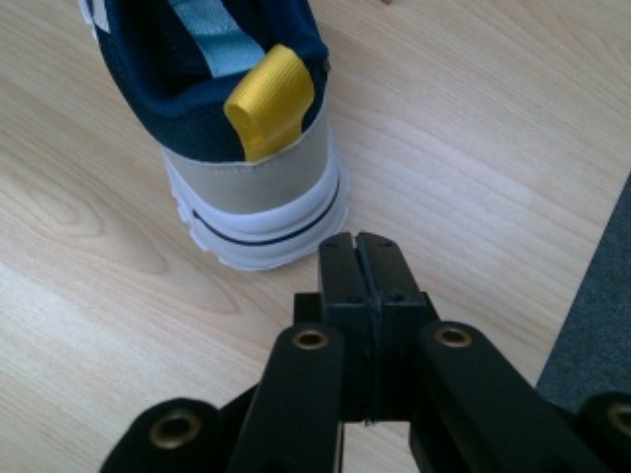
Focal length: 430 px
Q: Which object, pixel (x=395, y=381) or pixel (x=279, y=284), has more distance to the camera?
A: Between pixel (x=395, y=381) and pixel (x=279, y=284), the one lying at greater depth is pixel (x=279, y=284).
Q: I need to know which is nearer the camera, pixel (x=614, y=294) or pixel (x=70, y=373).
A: Comparing how far pixel (x=614, y=294) and pixel (x=70, y=373) are from the camera, the nearer is pixel (x=70, y=373).
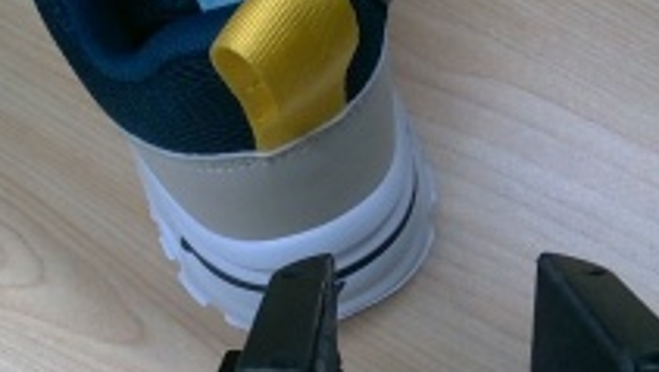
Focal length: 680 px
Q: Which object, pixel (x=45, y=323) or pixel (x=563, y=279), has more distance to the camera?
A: Between pixel (x=45, y=323) and pixel (x=563, y=279), the one lying at greater depth is pixel (x=45, y=323).
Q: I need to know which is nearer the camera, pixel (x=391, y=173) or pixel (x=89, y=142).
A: Comparing how far pixel (x=391, y=173) and pixel (x=89, y=142) are from the camera, the nearer is pixel (x=391, y=173).
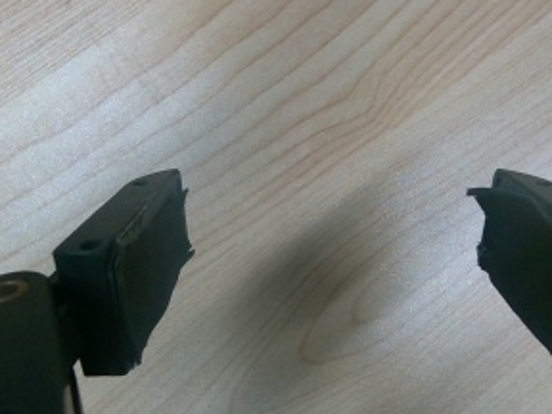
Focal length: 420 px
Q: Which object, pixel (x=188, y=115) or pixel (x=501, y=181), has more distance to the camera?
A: Between pixel (x=188, y=115) and pixel (x=501, y=181), the one lying at greater depth is pixel (x=188, y=115).
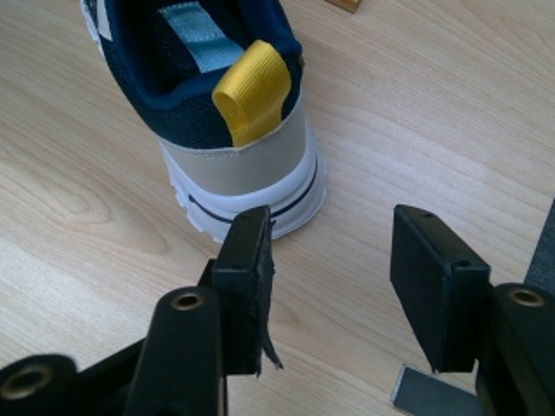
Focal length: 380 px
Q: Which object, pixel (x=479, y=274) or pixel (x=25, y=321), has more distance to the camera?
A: Between pixel (x=479, y=274) and pixel (x=25, y=321), the one lying at greater depth is pixel (x=25, y=321).
